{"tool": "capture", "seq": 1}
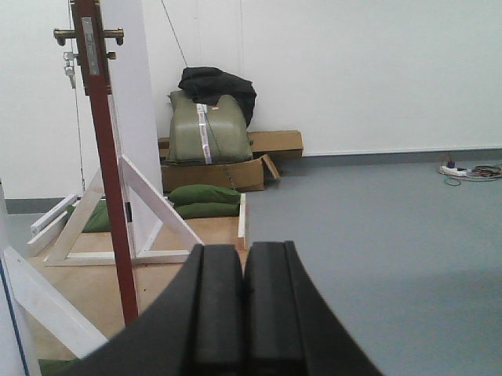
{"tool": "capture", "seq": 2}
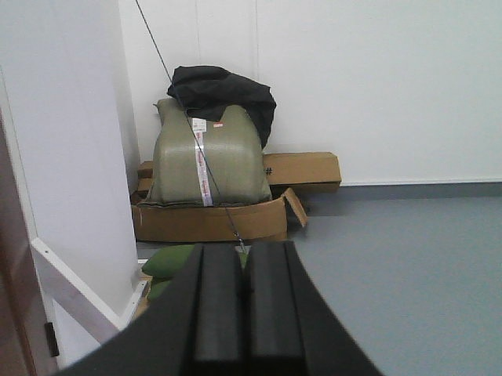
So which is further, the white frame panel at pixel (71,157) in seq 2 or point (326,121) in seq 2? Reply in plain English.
Point (326,121) in seq 2.

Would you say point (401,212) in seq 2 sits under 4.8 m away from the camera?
Yes

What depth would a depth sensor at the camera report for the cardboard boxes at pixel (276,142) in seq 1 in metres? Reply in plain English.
It's roughly 3.10 m from the lens.

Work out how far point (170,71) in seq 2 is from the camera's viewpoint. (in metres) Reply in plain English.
That's 2.35 m.

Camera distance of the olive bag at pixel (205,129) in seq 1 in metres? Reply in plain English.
I'd say 2.81 m.

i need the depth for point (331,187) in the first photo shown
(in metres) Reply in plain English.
2.93 m from the camera.

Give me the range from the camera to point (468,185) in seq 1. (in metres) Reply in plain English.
Looks like 2.85 m.

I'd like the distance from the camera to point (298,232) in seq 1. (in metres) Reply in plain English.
Somewhere near 2.25 m.

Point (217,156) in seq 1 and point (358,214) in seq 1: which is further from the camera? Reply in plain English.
Point (217,156) in seq 1 is further away.

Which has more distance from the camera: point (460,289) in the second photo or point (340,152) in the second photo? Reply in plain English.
The farther one is point (340,152) in the second photo.

